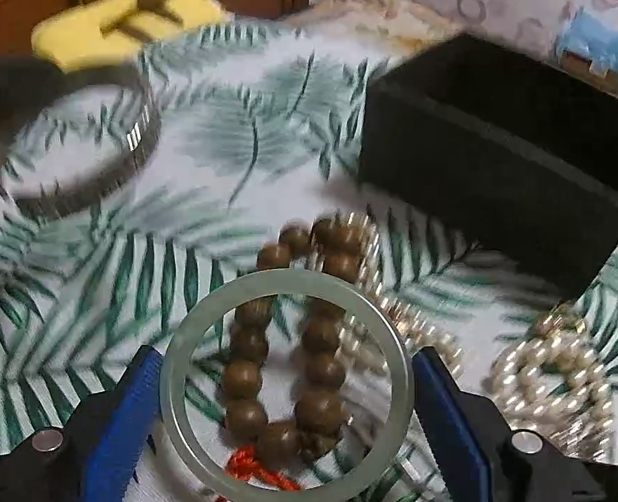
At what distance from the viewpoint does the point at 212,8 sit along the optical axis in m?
0.635

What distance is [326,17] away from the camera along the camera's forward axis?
3.610 feet

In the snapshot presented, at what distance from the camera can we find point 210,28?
0.383 meters

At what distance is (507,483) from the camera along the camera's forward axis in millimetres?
66

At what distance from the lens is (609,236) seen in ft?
0.464

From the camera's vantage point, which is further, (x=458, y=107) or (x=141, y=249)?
(x=458, y=107)

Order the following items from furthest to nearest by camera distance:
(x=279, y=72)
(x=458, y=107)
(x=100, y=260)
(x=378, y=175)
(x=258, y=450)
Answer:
(x=279, y=72)
(x=458, y=107)
(x=378, y=175)
(x=100, y=260)
(x=258, y=450)

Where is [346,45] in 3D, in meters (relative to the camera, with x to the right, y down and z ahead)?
(0.034, -0.177, 0.343)

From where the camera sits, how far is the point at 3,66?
0.325 ft

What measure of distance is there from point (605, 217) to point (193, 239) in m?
0.175

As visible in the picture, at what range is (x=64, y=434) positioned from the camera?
6.9 centimetres

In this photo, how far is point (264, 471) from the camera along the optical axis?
12.2cm

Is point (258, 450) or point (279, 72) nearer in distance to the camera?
point (258, 450)

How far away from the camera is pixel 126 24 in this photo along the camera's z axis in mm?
568

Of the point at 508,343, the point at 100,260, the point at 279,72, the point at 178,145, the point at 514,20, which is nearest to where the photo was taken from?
the point at 508,343

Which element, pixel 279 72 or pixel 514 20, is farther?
pixel 514 20

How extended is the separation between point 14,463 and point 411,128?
0.180 meters

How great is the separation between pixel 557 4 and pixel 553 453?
2105mm

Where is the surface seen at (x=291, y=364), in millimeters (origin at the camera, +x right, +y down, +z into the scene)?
(-6, 40, 151)

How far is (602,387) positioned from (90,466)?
0.561 feet

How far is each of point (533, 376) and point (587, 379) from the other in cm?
2.6

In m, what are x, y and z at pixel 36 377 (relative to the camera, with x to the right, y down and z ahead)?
(-0.105, 0.050, 0.138)

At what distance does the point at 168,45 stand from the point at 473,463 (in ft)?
1.308
